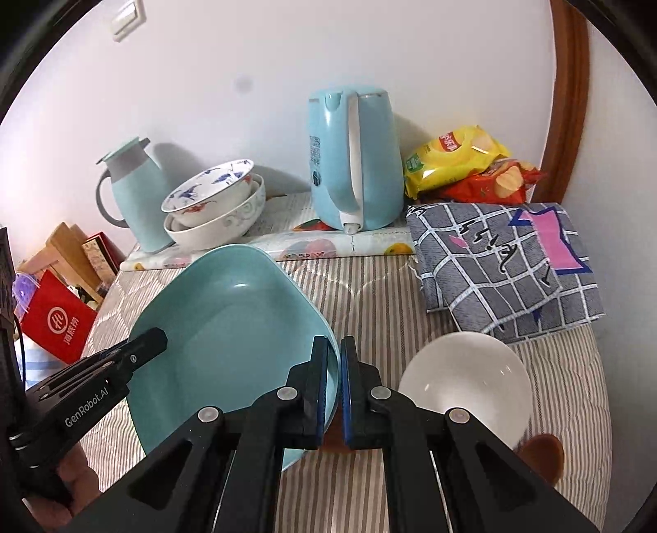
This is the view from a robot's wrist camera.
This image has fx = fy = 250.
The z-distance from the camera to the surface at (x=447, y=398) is 20 centimetres.
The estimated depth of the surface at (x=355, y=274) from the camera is 33 centimetres.
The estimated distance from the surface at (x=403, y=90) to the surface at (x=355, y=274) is 32 centimetres.
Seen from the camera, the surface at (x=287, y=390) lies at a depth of 8 centimetres.
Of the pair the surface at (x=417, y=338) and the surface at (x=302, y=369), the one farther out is the surface at (x=417, y=338).
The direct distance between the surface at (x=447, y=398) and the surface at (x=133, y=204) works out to 57 centimetres.
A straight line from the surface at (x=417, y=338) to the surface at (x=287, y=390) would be 22 centimetres long.
